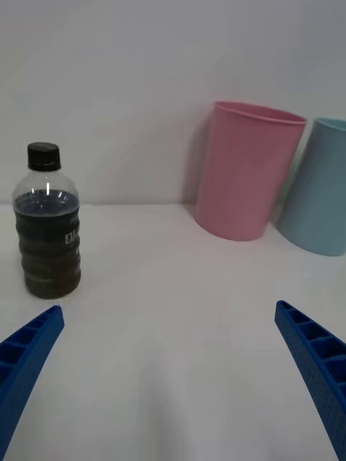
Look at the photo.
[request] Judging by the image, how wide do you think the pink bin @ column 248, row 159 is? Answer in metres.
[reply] about 0.139 metres
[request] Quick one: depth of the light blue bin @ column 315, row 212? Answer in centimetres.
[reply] about 50.4 centimetres
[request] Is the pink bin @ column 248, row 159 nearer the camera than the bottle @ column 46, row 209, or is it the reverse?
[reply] the bottle
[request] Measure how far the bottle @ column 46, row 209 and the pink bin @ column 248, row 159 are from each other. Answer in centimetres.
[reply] about 32.1 centimetres
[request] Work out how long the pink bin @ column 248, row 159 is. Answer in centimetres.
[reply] about 26.1 centimetres
